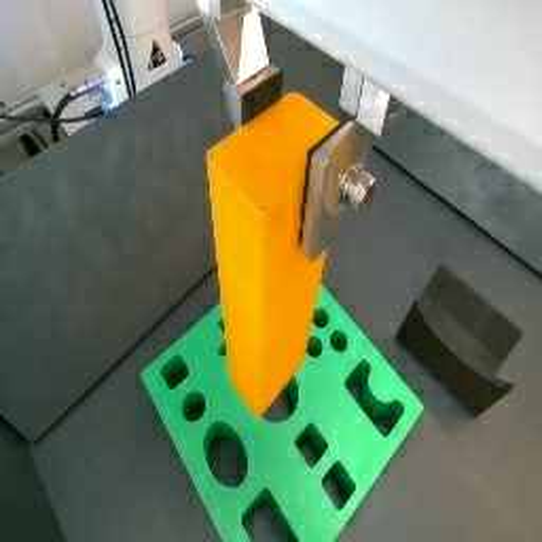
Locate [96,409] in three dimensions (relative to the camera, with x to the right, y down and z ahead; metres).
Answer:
(-0.209, 0.127, 0.409)

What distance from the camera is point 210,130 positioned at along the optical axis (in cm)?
48.1

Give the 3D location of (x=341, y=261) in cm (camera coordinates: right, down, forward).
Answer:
(12.0, -1.4, 51.6)

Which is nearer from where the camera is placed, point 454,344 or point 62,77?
point 454,344

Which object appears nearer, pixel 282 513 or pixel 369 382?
pixel 282 513

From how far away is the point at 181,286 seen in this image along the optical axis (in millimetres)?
472

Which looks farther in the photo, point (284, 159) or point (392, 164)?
point (392, 164)

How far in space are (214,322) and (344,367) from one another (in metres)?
0.160

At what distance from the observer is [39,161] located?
0.365m

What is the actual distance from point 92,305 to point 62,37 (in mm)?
513

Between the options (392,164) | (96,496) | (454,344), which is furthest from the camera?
(392,164)

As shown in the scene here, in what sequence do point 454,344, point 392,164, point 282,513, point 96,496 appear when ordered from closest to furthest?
point 282,513
point 96,496
point 454,344
point 392,164

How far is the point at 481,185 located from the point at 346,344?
335 mm

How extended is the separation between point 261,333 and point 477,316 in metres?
0.406

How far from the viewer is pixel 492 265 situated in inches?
20.35

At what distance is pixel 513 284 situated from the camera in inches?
19.76

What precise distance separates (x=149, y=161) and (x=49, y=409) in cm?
25.8

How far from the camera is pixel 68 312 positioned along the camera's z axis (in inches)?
15.44

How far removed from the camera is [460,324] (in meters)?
0.460

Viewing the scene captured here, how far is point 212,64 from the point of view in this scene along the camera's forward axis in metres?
0.474

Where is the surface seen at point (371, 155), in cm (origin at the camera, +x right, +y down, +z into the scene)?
(20.4, -16.8, 63.1)

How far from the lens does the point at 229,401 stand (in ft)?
1.202

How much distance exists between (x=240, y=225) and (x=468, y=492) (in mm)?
398
